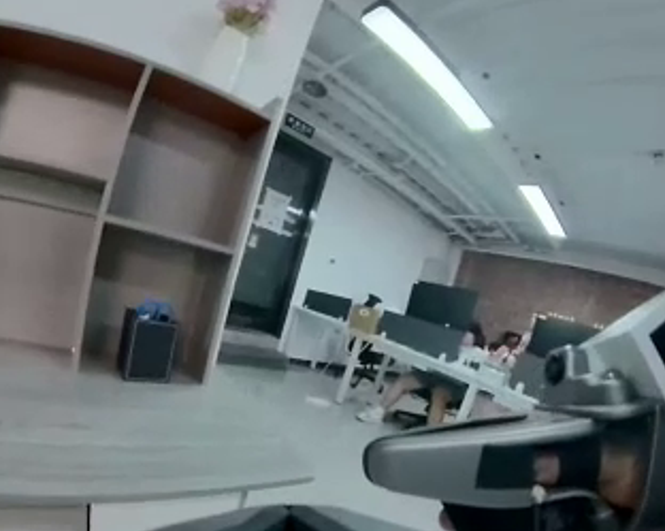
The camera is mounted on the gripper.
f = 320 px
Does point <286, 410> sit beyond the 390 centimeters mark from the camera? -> no
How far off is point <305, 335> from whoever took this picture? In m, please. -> 3.307 meters
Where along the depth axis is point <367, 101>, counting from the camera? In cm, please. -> 234.0 centimeters
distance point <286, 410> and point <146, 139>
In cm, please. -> 187.7 centimeters
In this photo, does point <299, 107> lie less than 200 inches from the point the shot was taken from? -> yes
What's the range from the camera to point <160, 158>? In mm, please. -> 506 millimeters
